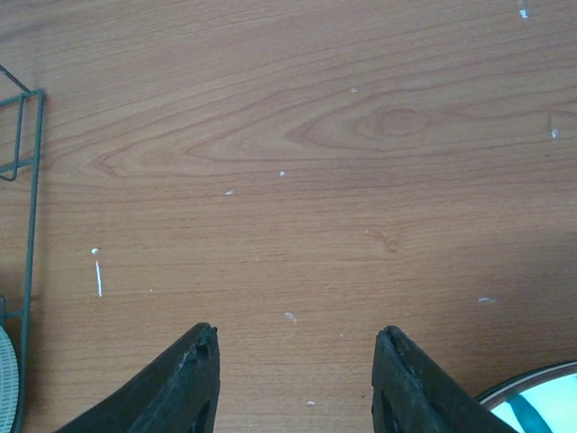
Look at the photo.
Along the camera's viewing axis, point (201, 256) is 24.1 cm out.
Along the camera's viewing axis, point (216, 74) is 26.7 cm out.
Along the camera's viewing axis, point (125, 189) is 26.5 cm out.
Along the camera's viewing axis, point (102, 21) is 30.4 cm out.
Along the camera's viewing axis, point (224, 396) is 22.0 cm out.
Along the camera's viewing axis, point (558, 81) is 21.0 cm out.
